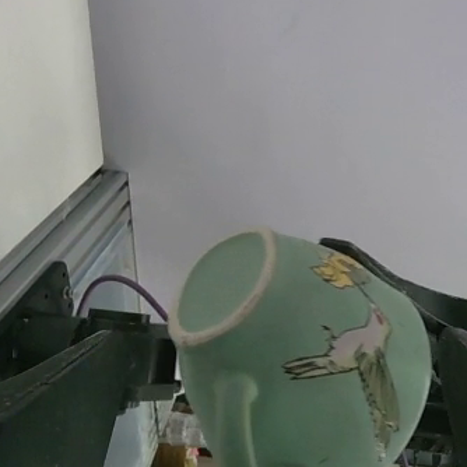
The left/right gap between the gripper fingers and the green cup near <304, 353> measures 7 mm to the right.
